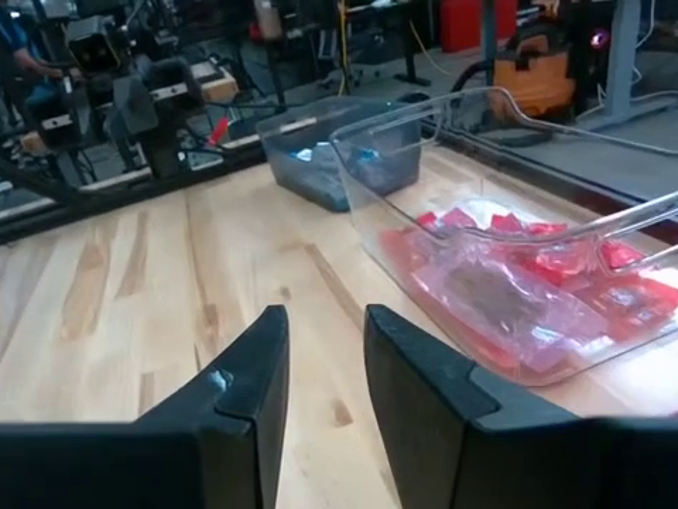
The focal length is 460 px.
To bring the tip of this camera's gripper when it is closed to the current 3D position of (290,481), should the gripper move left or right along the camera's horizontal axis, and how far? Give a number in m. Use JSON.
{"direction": "left", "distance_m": 0.026}

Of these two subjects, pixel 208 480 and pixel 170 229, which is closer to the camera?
pixel 208 480

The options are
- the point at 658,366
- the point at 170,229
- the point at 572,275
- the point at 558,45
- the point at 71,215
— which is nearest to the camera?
the point at 658,366

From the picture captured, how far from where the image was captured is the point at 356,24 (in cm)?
431.2

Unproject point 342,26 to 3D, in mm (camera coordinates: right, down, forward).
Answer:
(22, -2044, 4124)

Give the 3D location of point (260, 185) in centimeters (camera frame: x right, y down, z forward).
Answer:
(-11.1, -9.6, 63.9)

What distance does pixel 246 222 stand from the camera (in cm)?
54.0

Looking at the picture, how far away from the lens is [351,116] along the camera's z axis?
0.661 m

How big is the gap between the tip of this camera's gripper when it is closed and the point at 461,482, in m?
0.051

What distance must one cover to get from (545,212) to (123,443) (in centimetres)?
45.2

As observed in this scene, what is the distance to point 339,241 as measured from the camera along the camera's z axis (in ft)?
1.510

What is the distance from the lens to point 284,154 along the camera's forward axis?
1.857 ft

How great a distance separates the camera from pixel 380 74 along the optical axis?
181.89 inches

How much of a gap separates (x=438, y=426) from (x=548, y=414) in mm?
15

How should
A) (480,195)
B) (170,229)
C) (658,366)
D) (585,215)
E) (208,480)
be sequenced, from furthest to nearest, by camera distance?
1. (170,229)
2. (480,195)
3. (585,215)
4. (658,366)
5. (208,480)

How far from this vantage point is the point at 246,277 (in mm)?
429

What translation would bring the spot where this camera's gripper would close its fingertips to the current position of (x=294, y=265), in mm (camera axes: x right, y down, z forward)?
(-43, -8, 325)

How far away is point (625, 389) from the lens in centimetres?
26.1

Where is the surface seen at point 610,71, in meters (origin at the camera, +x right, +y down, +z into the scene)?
(1.516, -1.028, 2.722)

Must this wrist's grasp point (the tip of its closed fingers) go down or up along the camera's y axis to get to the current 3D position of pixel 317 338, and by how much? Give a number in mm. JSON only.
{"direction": "down", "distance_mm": 43}

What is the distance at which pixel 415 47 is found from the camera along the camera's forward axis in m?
4.682

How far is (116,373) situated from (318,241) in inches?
8.82

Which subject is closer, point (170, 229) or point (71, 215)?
point (170, 229)

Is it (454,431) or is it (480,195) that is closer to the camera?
(454,431)

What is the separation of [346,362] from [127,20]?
1.488ft

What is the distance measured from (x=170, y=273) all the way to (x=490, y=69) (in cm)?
329.7

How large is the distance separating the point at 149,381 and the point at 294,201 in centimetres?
30.2
